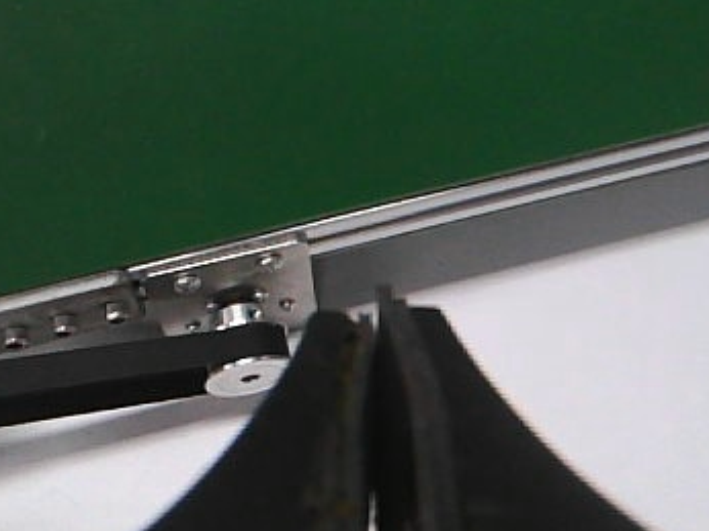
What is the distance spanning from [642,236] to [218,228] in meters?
0.161

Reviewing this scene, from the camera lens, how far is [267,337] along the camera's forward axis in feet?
1.011

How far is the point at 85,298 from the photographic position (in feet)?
0.947

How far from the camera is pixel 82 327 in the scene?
0.296 metres

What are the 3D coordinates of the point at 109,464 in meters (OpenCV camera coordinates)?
(-0.080, 0.064, 0.340)

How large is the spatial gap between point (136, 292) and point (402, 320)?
0.198 meters

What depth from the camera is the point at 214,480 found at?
3.04 inches

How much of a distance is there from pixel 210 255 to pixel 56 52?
90mm

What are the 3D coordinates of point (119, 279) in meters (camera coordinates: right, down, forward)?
(-0.066, 0.004, 0.288)

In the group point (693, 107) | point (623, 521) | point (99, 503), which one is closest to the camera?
point (623, 521)

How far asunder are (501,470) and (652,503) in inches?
10.67

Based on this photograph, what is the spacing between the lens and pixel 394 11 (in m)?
0.322

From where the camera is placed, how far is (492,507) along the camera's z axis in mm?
71

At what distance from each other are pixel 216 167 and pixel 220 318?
0.047 m

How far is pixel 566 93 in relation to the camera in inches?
12.07

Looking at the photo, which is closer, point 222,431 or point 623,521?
point 623,521

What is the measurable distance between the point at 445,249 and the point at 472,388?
24.5 centimetres

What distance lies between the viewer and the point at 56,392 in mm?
291

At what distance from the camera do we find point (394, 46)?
316 millimetres

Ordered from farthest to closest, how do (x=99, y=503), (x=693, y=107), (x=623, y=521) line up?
(x=99, y=503) > (x=693, y=107) > (x=623, y=521)

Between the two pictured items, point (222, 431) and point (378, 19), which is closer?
point (378, 19)

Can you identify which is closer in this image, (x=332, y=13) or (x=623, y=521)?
(x=623, y=521)

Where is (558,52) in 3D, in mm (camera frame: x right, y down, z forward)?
(65, -67, 313)
